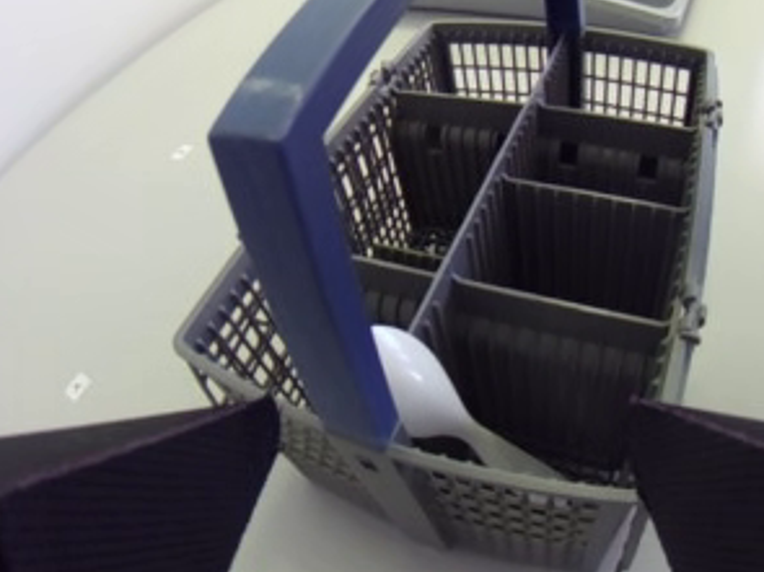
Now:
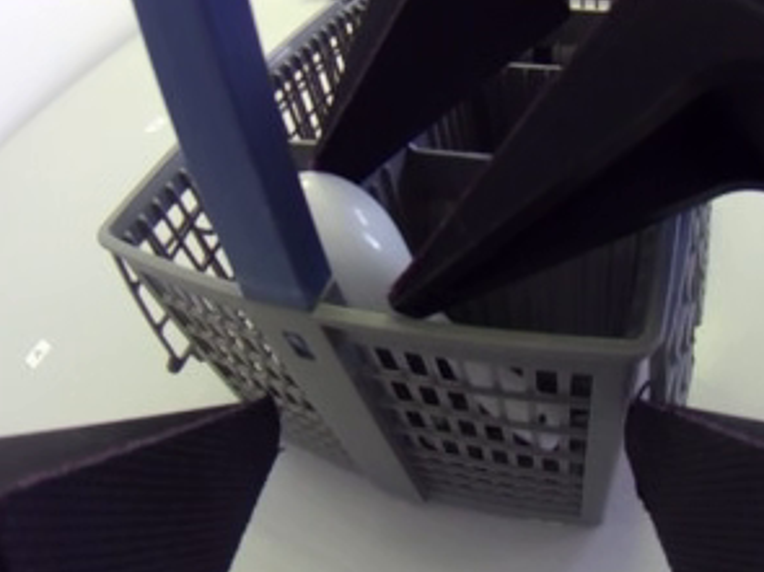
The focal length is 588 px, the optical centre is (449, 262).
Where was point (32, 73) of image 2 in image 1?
[50, 79]
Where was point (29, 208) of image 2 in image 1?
[53, 226]
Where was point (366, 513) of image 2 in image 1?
[396, 556]
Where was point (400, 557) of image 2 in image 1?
out of view
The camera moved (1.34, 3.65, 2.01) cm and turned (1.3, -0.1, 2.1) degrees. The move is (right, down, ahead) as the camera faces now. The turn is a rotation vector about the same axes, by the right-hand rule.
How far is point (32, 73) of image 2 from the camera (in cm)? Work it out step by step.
In image 1: (50, 79)
Lens distortion: too large to triangulate
Depth ≈ 54.3 cm
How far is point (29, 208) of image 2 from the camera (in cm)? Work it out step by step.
In image 1: (53, 226)
Lens distortion: too large to triangulate
Depth ≈ 40.3 cm
